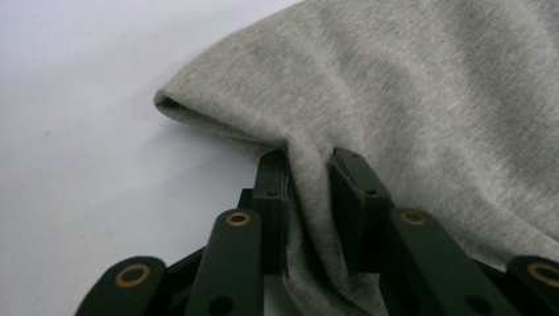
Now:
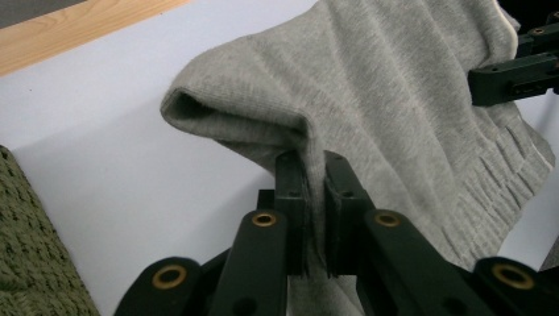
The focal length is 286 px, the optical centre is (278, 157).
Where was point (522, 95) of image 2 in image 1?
moved
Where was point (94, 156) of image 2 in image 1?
[26, 96]
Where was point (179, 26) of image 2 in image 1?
out of view
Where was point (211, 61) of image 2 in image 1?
moved
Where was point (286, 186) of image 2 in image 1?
on the gripper
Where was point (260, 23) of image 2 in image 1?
out of view
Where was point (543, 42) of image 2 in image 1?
out of view
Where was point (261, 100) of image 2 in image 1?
moved
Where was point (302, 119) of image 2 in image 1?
moved
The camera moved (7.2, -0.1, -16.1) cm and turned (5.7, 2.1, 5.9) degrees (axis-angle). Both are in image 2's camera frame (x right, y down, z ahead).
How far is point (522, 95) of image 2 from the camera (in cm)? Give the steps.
Match in image 1: it moved, so can't triangulate
Depth by eye ≈ 16.4 cm
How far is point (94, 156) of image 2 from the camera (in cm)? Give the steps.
Match in image 1: (26, 96)
Lens distortion: small
Corrected for the turn = (26, 96) rotated by (-5.7, -2.1, -5.9) degrees = (6, 151)
Parallax in x = 6 - 94 = -88 px
Pixels from centre = 6 - 278 = -272 px
Depth = (focal length · move right - pixels from centre · move ahead) / parallax = (286 · 7.2 - (-272) · (-16.1)) / (-88) = (2059.2 - 4379.2) / (-88) = -2320 / (-88) = 26.4 cm
